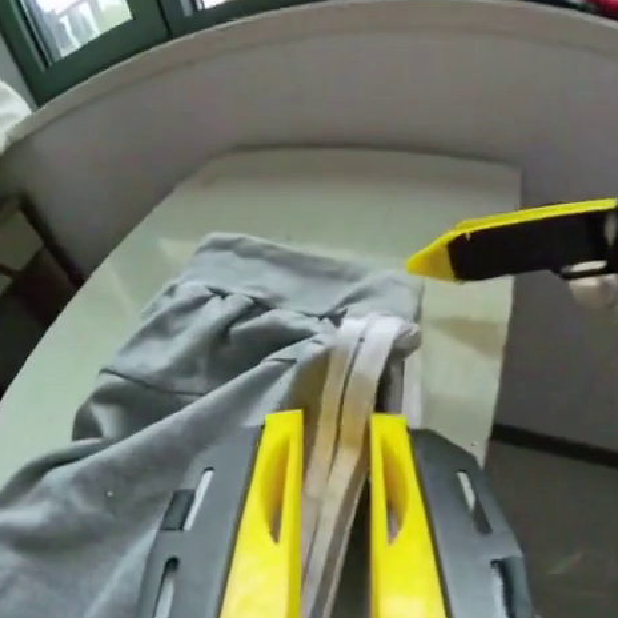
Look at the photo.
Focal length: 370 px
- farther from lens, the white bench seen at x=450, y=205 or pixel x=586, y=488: pixel x=586, y=488
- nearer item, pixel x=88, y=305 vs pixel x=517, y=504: pixel x=88, y=305
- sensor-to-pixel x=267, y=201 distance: 44 centimetres
